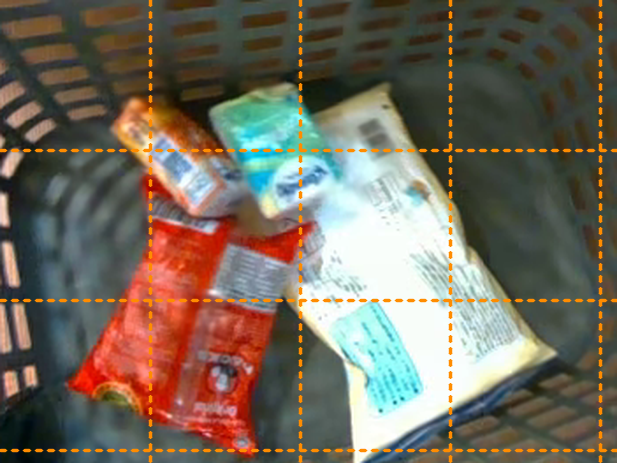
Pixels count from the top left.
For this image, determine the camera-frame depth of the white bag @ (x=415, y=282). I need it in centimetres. approximately 33.8 cm
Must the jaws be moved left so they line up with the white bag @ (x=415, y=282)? no
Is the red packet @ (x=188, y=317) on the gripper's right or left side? left
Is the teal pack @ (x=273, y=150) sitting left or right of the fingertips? left
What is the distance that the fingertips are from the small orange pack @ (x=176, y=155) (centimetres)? approximately 24.4 cm
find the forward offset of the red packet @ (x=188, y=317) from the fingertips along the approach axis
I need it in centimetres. approximately 18.2 cm
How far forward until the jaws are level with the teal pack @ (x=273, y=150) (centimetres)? approximately 23.5 cm
